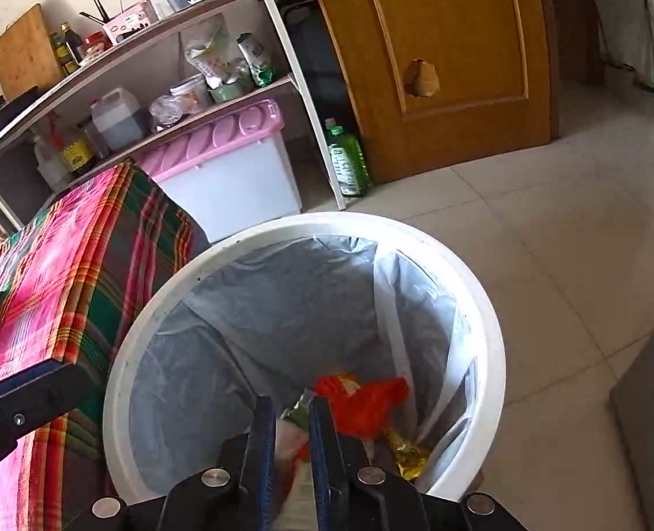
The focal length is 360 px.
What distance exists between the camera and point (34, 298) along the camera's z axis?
9.43 inches

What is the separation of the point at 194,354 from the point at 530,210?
99.9cm

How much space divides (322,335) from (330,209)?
831 millimetres

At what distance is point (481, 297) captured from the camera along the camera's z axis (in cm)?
17.9

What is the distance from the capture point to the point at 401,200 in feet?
3.52

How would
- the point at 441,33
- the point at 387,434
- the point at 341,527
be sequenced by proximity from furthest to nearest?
the point at 441,33
the point at 387,434
the point at 341,527

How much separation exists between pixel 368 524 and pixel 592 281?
0.91 meters

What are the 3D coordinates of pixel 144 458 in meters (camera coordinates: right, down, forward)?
(-0.112, 0.117, 0.174)

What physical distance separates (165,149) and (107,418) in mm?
1122

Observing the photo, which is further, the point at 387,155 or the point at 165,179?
the point at 387,155

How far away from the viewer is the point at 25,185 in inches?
36.15

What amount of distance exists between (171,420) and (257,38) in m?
1.24

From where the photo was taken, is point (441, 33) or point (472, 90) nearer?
point (441, 33)

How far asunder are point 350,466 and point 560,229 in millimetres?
1024

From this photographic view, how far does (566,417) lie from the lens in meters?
0.50

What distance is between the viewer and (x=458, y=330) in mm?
194

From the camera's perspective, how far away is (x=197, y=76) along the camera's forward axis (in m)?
1.07

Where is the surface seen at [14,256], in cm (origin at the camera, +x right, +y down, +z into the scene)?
(-42.7, -3.3, 35.2)

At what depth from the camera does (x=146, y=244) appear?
381 millimetres

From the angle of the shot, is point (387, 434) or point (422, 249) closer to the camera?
point (422, 249)

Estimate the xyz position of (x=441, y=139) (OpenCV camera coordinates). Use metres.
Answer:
(0.380, -0.423, 1.080)

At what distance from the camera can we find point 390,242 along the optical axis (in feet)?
0.80

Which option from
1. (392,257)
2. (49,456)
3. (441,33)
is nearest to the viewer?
(49,456)
